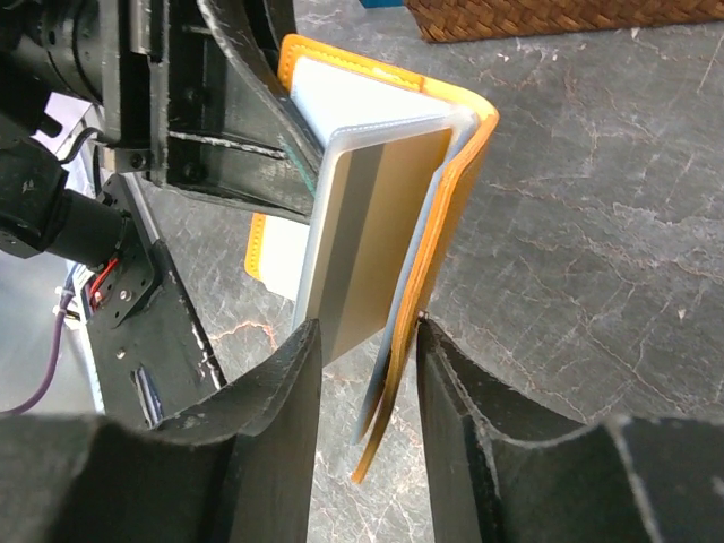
1. From where this photo was taken, how far away is the spot at pixel (701, 234)?
209mm.
2. Tell me which of the spot at pixel (155, 44) and the spot at pixel (51, 82) sits nearer to the lens.
The spot at pixel (155, 44).
3. Distance from camera to the spot at pixel (481, 356) minus distance to the spot at pixel (191, 59): what is it?
61mm.
4. Guess how far the spot at pixel (188, 48) is from the lens.
185mm.
5. Find the depth of the spot at pixel (692, 270).
207mm.
6. How far is it from the spot at pixel (481, 356) over to the spot at pixel (155, 44)?
198mm.
7. Quick check: how far is the spot at pixel (701, 234) from the spot at pixel (188, 48)?
226mm.
